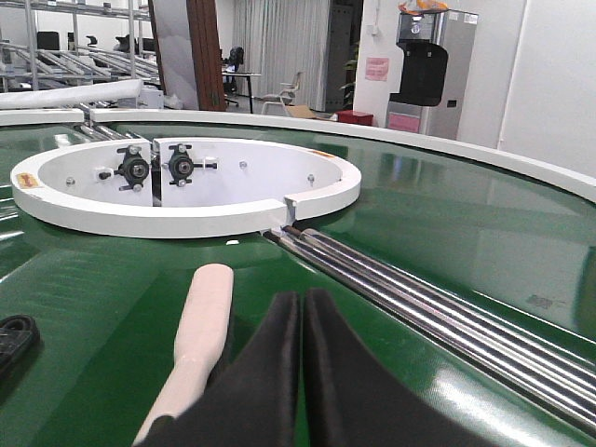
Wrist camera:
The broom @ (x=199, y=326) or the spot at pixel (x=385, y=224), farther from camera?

The spot at pixel (x=385, y=224).

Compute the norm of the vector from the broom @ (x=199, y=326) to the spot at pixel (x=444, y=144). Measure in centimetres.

120.6 centimetres.

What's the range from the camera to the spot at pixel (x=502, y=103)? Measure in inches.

127.9 inches.

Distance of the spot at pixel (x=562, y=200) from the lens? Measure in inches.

37.6 inches.

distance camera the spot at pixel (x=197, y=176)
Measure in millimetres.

1141 millimetres.

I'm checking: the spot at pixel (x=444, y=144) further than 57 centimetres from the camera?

Yep.

